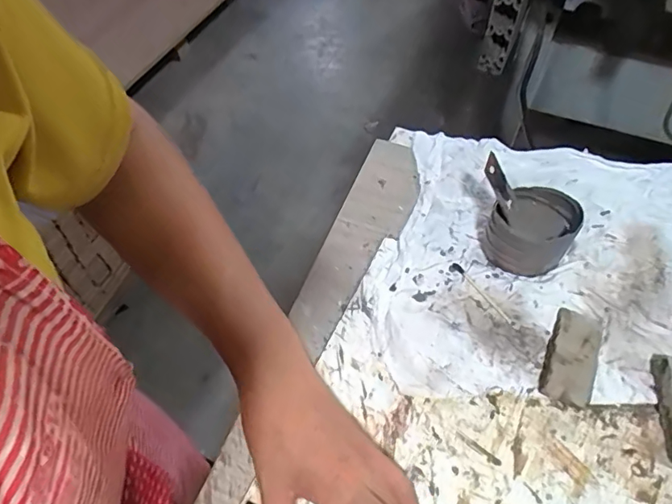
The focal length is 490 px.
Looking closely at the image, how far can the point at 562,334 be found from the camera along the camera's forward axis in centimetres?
36.5

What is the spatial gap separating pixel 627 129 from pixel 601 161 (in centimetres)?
104.0

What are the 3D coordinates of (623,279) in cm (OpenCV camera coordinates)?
(22.8, 2.2, 39.2)

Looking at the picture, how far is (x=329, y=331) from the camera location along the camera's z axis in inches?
15.37

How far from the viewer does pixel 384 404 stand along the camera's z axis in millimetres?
354

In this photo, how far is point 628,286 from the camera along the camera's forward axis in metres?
0.392

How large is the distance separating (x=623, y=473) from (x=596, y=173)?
0.878 feet

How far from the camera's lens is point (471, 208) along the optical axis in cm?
45.5

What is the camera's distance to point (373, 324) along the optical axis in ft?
1.271

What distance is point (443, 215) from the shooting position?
0.449 meters

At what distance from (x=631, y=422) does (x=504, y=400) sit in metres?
0.086

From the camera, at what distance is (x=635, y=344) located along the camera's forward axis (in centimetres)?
36.8

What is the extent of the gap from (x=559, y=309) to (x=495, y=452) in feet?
0.397

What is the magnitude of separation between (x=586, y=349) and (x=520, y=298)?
0.190 feet

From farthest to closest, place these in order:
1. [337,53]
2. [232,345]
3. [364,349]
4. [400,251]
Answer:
[337,53], [400,251], [364,349], [232,345]

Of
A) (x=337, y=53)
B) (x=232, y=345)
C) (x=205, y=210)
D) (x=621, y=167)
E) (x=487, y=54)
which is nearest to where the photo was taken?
(x=232, y=345)

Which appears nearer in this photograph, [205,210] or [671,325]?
[205,210]

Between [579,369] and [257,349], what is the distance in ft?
0.743

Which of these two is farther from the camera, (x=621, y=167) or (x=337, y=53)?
(x=337, y=53)

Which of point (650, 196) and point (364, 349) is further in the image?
point (650, 196)

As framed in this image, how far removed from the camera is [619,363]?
1.187 feet

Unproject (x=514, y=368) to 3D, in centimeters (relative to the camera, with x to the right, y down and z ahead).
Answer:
(13.1, 8.6, 36.3)

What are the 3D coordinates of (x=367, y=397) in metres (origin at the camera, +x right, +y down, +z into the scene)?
(0.022, 0.105, 0.357)
